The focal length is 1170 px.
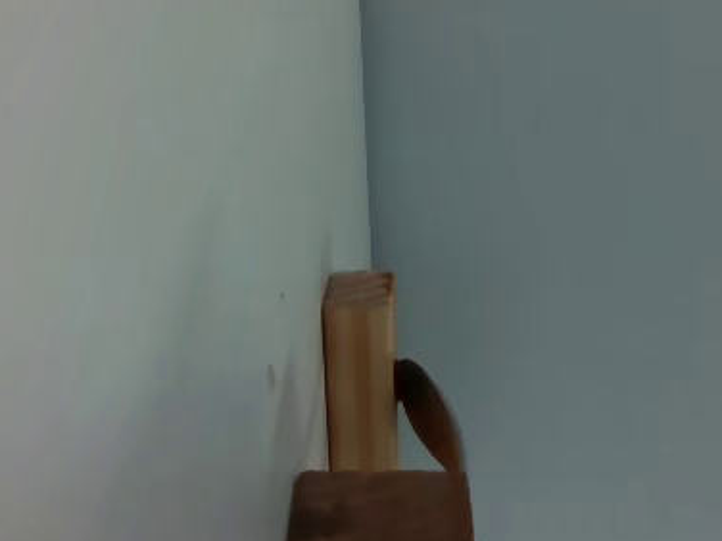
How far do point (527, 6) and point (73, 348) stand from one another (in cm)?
38.3

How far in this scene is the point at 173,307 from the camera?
117 mm

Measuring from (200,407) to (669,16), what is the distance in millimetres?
354

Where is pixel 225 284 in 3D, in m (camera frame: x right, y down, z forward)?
(-0.017, 0.002, 0.146)

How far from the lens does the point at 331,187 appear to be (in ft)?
0.98

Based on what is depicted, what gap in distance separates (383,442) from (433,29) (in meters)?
0.22

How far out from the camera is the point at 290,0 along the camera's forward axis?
228 mm

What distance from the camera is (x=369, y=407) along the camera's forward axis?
0.877 ft

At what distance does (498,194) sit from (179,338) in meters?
0.36

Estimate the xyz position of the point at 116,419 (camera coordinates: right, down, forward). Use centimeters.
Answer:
(-2.0, 1.2, 9.5)

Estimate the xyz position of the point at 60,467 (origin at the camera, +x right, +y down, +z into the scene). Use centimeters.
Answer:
(-2.1, 1.4, 8.1)

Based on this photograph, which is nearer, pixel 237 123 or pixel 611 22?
pixel 237 123

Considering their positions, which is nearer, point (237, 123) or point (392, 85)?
point (237, 123)

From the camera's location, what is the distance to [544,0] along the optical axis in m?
0.44

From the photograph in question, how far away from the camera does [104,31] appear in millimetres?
95

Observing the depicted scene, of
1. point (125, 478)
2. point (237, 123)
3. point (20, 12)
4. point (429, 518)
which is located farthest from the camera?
point (429, 518)

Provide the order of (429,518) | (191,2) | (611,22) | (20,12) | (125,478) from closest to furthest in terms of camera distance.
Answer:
(20,12)
(125,478)
(191,2)
(429,518)
(611,22)

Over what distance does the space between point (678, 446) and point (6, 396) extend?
17.98 inches

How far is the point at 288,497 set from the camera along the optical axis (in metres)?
0.20

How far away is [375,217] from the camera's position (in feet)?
1.57

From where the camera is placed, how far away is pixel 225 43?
15.2 cm

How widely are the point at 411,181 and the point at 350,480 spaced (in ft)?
0.92

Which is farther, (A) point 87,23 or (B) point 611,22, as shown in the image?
(B) point 611,22
